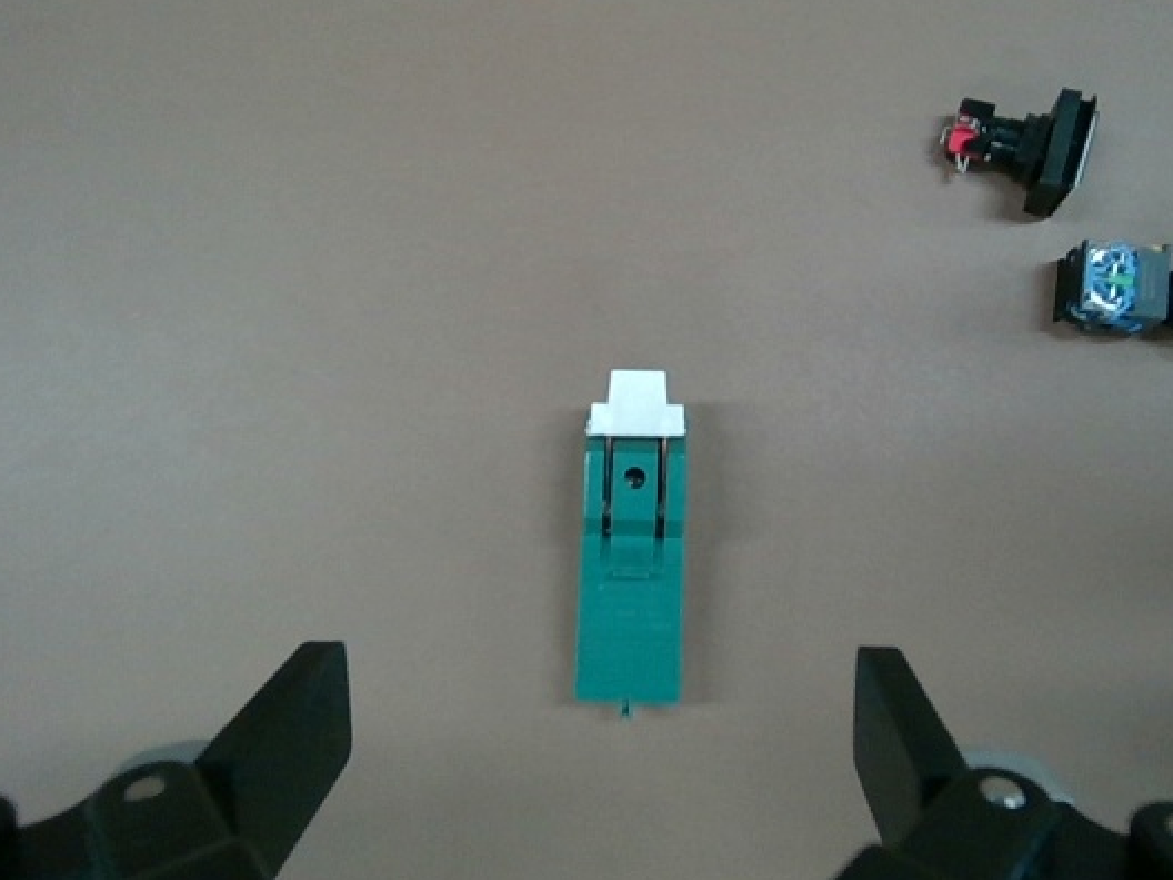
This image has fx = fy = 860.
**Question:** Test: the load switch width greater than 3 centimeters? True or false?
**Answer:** true

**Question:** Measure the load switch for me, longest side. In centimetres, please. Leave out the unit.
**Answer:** 13.7

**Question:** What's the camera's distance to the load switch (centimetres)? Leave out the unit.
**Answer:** 35.1

